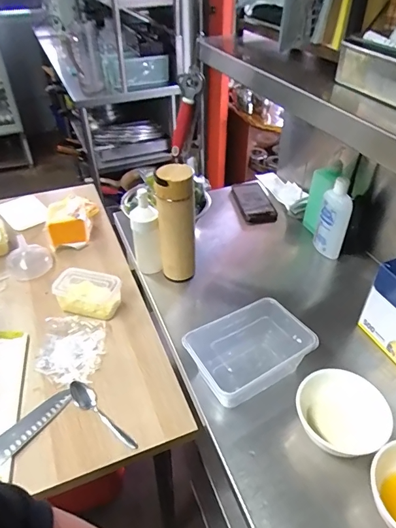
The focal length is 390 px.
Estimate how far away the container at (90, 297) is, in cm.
92.8
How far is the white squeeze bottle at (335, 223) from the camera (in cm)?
78.3
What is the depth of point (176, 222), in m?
0.69
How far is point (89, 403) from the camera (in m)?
0.71
